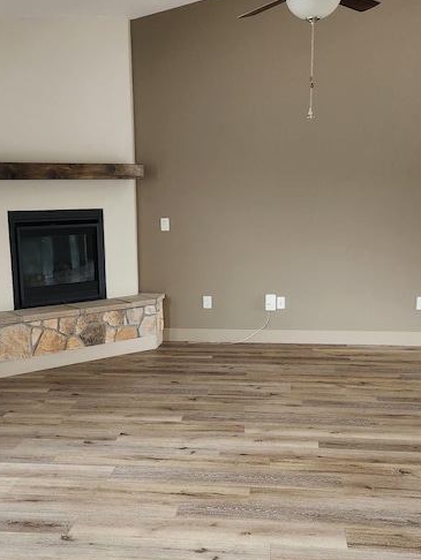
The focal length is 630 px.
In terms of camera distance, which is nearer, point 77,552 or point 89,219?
point 77,552

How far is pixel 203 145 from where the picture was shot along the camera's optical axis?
567cm

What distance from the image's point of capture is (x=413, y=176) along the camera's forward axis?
555 cm

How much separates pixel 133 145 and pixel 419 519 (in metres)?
3.98

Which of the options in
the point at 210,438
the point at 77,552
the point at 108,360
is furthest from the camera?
the point at 108,360

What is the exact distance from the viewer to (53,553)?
2383 mm

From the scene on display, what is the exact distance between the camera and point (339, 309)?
5.71 meters

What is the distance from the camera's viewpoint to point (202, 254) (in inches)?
226

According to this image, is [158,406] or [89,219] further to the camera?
[89,219]

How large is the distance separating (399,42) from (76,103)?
2.76 metres

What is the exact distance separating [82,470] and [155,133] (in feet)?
11.2

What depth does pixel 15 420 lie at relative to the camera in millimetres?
3880

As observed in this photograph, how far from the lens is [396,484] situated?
116 inches

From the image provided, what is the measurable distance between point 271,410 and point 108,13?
3468 mm

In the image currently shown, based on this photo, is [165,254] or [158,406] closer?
[158,406]

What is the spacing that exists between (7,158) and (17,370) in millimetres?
1677

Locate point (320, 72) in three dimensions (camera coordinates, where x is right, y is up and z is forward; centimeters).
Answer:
(94, 178, 554)

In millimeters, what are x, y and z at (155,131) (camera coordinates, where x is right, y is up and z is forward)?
(-493, 1311, 5684)

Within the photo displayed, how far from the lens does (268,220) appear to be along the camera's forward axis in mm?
5669

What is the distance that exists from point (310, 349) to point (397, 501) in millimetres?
2795

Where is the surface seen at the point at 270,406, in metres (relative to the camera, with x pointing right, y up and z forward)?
(0.39, -0.83, 4.08)

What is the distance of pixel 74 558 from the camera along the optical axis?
2.35 meters

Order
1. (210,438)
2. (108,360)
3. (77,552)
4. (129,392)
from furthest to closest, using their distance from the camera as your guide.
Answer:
(108,360) → (129,392) → (210,438) → (77,552)
